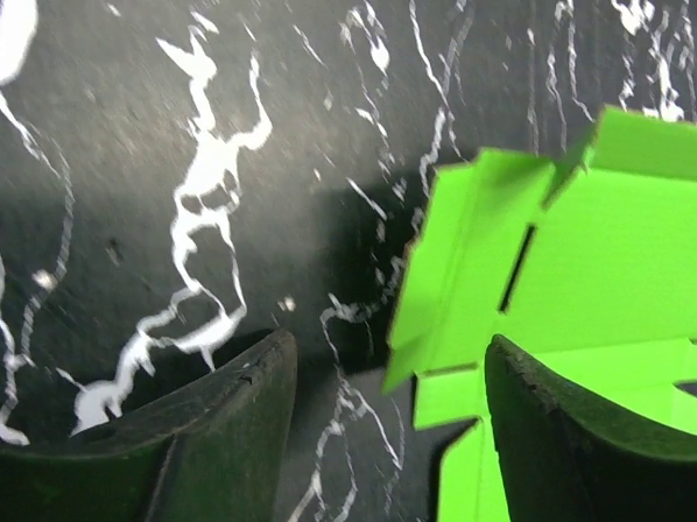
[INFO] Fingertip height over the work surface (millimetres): 18
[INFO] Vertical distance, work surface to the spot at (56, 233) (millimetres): 0
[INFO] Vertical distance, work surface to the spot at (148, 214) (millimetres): 0
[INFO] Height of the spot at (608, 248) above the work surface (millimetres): 28
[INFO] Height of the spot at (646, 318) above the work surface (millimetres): 22
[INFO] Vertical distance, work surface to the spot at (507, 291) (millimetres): 17
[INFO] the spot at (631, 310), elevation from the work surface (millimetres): 22
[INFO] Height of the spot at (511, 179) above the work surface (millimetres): 32
